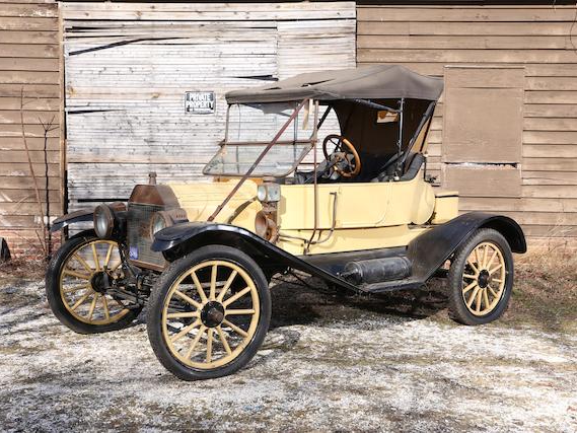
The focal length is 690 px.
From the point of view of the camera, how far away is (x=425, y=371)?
14.4 feet

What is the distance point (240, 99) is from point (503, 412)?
302 cm

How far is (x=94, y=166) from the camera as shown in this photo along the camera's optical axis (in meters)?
8.30

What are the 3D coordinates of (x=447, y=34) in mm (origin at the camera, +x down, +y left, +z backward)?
(-2176, -1908, -8244)

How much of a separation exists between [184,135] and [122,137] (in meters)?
0.75

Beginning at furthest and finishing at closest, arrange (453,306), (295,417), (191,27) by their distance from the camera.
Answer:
(191,27) → (453,306) → (295,417)

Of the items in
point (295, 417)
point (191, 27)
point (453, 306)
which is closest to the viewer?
point (295, 417)

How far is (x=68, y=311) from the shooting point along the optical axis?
5.07 metres

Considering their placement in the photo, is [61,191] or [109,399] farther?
[61,191]

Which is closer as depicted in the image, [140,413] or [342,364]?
[140,413]

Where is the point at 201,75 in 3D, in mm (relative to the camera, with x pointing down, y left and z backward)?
(-1690, 1045, -8241)

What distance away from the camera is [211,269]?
4.69m

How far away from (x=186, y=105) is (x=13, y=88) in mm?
2083

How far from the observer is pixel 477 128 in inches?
326

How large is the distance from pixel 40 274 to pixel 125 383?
4040mm

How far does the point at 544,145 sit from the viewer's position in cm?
834

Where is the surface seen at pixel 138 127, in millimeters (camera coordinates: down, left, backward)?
(-1077, 1811, -8296)

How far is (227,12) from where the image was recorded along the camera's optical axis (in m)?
8.22

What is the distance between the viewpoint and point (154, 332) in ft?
13.0

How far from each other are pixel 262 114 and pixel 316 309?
6.16 feet

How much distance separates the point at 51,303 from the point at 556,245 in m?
5.96

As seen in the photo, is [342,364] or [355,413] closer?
[355,413]

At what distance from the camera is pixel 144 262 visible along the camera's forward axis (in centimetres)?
488
